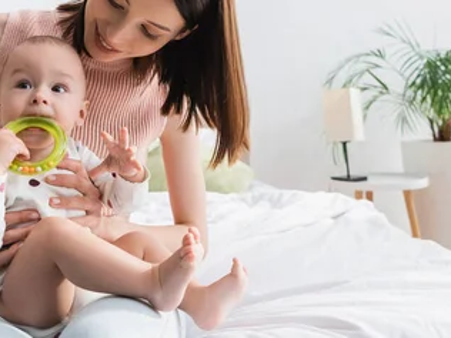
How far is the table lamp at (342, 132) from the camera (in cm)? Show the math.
Edge pixels: (341, 88), (347, 181)
True size ≈ 38.1 cm
Size in pixels = √((347 - 341)² + (181 - 88)²) = 93 px
Focal length ≈ 690 px
Distance from the camera = focal length × true size / size in pixels = 690 × 38.1 / 93 = 282.7 cm
